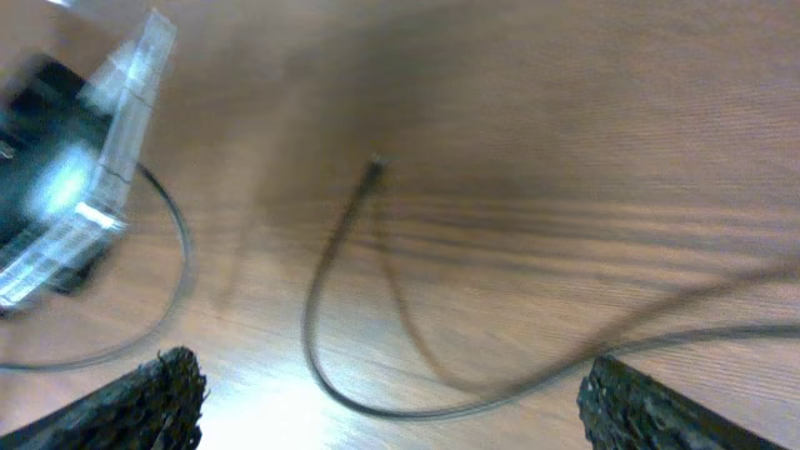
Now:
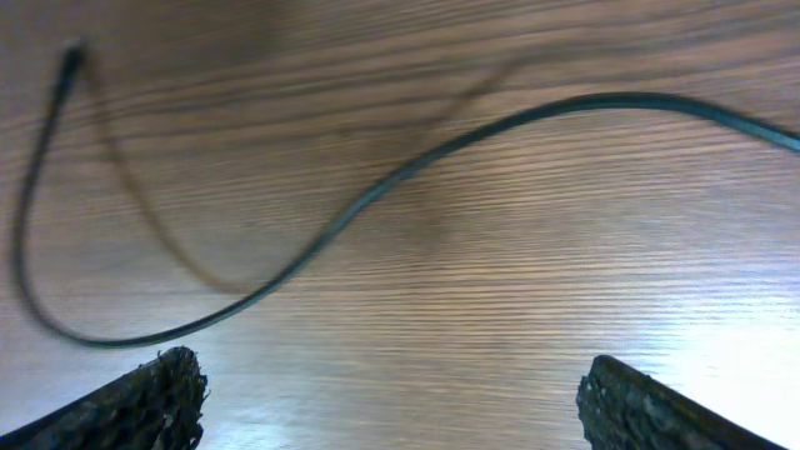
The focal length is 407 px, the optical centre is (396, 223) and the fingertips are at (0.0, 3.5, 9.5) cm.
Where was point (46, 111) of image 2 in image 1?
[344, 201]
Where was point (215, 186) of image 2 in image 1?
[466, 294]
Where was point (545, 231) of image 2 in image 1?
out of view
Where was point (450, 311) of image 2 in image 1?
out of view
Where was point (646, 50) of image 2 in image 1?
out of view
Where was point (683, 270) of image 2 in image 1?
out of view
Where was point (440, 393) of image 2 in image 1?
out of view
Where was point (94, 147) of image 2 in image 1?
[370, 236]
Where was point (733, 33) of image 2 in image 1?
out of view
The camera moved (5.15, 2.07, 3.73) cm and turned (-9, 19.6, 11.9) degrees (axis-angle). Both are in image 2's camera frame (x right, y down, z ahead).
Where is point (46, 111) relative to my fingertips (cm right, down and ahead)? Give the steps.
Same point in image 1: (344, 201)
Lens distortion: small
Without the rotation = (344, 201) rotated by (9, -19.6, -11.9) degrees = (176, 158)
Parallax in x = 176 - 46 = 130 px
Pixels from centre = 176 - 396 = -220 px
Depth = (focal length * move right - pixels from centre * move ahead) / parallax = (407 * 5.15 - (-220) * 3.73) / 130 = (2096.05 - (-820.6)) / 130 = 2916.65 / 130 = 22.4 cm
Right of the camera ≈ -19.5 cm
Down from the camera ≈ -6.3 cm
From the fingertips = (right, down, depth) - fingertips = (-19.5, -6.3, 22.4) - (0.0, 3.5, 9.5) = (-19.5, -9.8, 12.9) cm
Between the fingers? no
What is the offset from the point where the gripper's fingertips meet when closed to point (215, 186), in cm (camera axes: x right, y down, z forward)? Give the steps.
Same point in image 1: (466, 294)
Lens distortion: small
Without the rotation = (466, 294) rotated by (9, -19.6, -11.9) degrees = (332, 228)
Parallax in x = 332 - 215 = 117 px
Pixels from centre = 332 - 396 = -64 px
Depth = (focal length * move right - pixels from centre * move ahead) / parallax = (407 * 5.15 - (-64) * 3.73) / 117 = (2096.05 - (-238.72)) / 117 = 2334.77 / 117 = 20.0 cm
Right of the camera = (x - centre x) * depth / focal length = (215 - 396) * 20.0 / 407 = -8.9 cm
Down from the camera = (y - centre y) * depth / focal length = (186 - 223) * 20.0 / 407 = -1.8 cm
From the fingertips = (right, down, depth) - fingertips = (-8.9, -1.8, 20.0) - (0.0, 3.5, 9.5) = (-8.9, -5.3, 10.5) cm
Between the fingers? no
